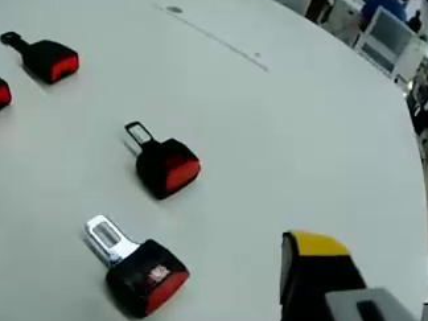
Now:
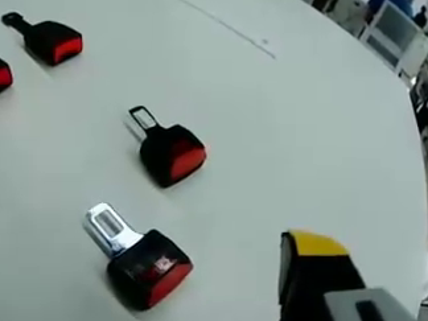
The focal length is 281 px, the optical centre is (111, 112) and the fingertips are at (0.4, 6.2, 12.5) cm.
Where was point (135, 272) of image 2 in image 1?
[133, 281]
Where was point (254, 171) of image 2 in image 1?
[247, 181]
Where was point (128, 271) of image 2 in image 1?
[127, 280]
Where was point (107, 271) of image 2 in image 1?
[106, 281]
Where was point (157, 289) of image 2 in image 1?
[154, 297]
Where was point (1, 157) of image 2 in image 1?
[1, 172]
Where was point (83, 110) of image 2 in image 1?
[81, 126]
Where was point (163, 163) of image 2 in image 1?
[158, 176]
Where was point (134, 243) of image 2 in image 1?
[131, 253]
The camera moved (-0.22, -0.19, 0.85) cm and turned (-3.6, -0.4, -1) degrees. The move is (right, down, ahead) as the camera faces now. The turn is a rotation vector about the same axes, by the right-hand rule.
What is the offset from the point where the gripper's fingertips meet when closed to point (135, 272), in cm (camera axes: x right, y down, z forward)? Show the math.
In image 1: (133, 281)
Lens distortion: too large to triangulate
Depth by eye: about 16.5 cm
Right of the camera: about 1.6 cm
Down from the camera: about 10.6 cm
Offset = (right, down, depth) - fingertips = (1.6, 10.6, 16.5) - (0.4, 6.2, 12.5) = (1.2, 4.4, 4.0) cm
Between the fingers? no
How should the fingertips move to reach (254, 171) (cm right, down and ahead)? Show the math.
In image 1: (247, 181)
Lens distortion: too large to triangulate
Depth by eye: about 26.3 cm
Right of the camera: about 15.0 cm
Down from the camera: about 6.1 cm
Offset = (right, down, depth) - fingertips = (15.0, 6.1, 26.3) - (0.4, 6.2, 12.5) = (14.6, -0.1, 13.8) cm
Between the fingers? no
